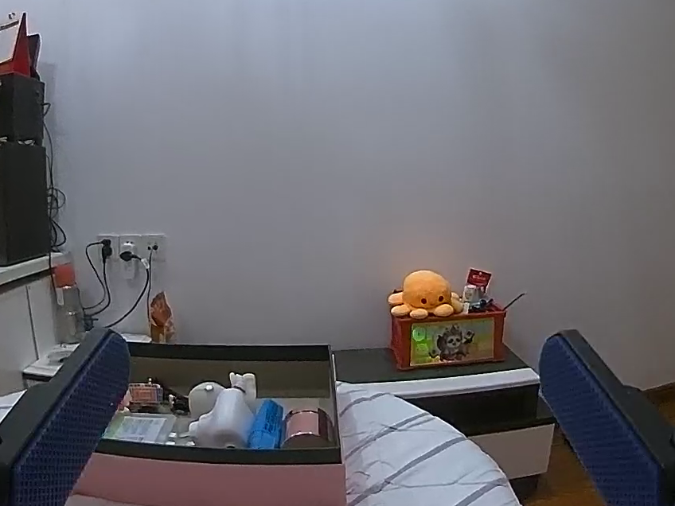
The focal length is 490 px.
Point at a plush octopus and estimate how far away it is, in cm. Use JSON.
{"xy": [427, 294], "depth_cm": 135.1}
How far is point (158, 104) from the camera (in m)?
1.523
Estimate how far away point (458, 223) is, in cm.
156.0
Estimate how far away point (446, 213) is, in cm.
155.9
